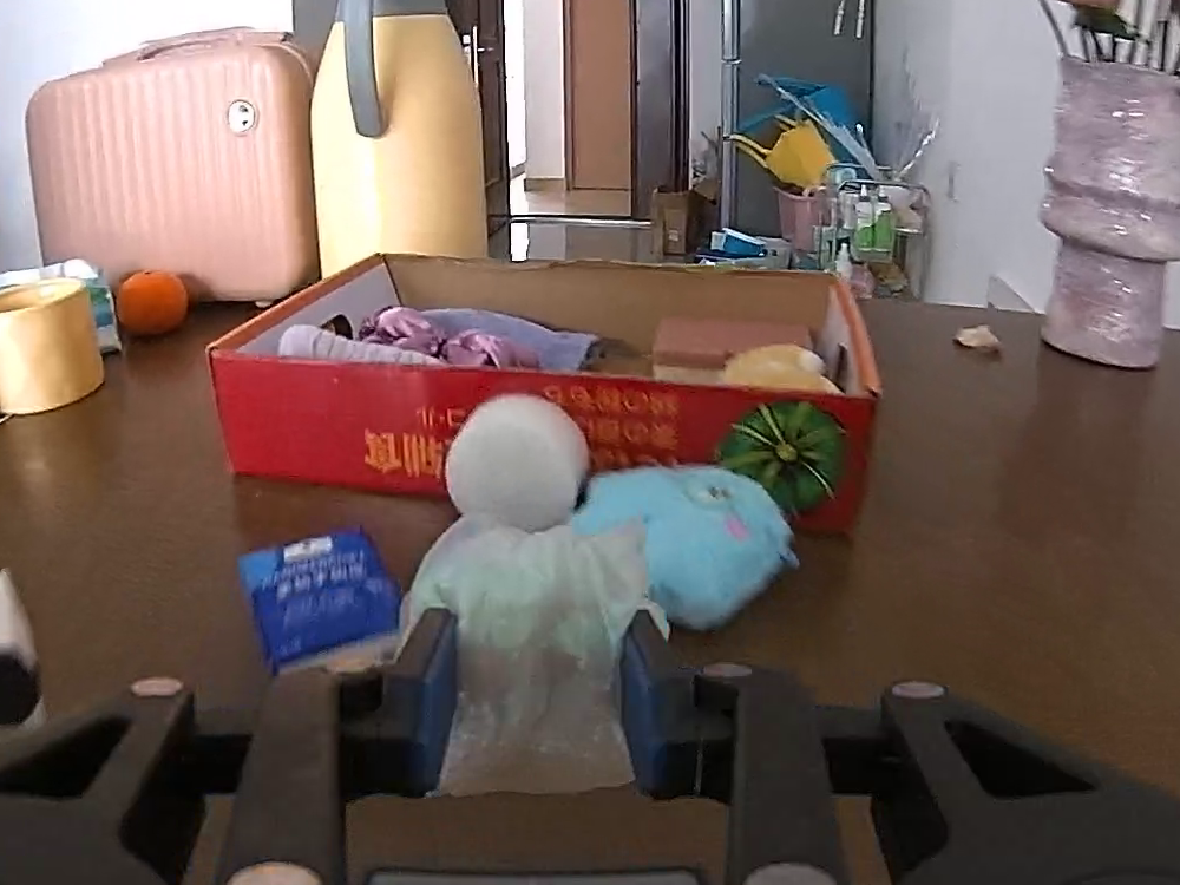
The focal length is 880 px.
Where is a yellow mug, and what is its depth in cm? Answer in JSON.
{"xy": [28, 346], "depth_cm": 54.0}
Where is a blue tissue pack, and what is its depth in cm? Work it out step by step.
Location: (318, 594)
Opposite edges: (251, 616), (388, 575)
Apparent span = √((388 - 251)² + (616 - 575)²) = 143 px
Real span ≈ 5.4 cm
Distance from the camera = focal length × real span / apparent span = 880 × 5.4 / 143 = 33.2 cm
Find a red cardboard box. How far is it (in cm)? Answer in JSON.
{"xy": [328, 421], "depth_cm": 43.3}
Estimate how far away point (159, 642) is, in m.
0.33
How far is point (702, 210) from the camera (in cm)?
403.2
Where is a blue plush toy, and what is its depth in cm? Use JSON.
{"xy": [689, 541], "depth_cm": 33.0}
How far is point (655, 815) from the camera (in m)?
0.25
